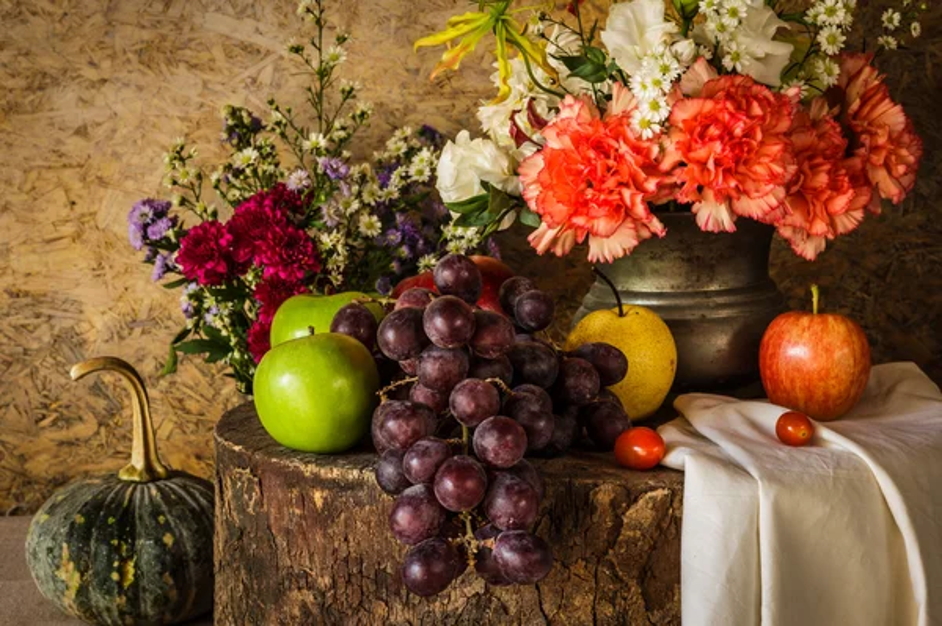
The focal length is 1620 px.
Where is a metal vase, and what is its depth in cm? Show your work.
Location: (701, 297)
Edge pixels: (638, 247), (759, 342)
Size in pixels = sqrt((759 - 638)^2 + (342 - 247)^2) = 154 px
True size ≈ 11.2 cm
Depth = focal length * true size / size in pixels = 1620 * 11.2 / 154 = 117.8 cm
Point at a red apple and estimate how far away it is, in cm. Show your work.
Location: (814, 363)
Edge pixels: (773, 320), (856, 402)
Size in pixels = sqrt((856 - 773)^2 + (402 - 320)^2) = 117 px
True size ≈ 8.0 cm
Depth = focal length * true size / size in pixels = 1620 * 8.0 / 117 = 110.8 cm
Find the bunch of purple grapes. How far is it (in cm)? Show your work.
Location: (482, 424)
Edge pixels: (441, 590), (504, 283)
Size in pixels = sqrt((504 - 441)^2 + (590 - 283)^2) = 313 px
True size ≈ 19.2 cm
Depth = focal length * true size / size in pixels = 1620 * 19.2 / 313 = 99.4 cm
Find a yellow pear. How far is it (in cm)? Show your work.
Location: (638, 353)
Edge pixels: (605, 309), (663, 402)
Size in pixels = sqrt((663 - 605)^2 + (402 - 309)^2) = 110 px
True size ≈ 7.5 cm
Depth = focal length * true size / size in pixels = 1620 * 7.5 / 110 = 110.5 cm
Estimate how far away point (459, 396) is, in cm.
98.0
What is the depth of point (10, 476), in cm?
150.8
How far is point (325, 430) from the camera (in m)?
1.04
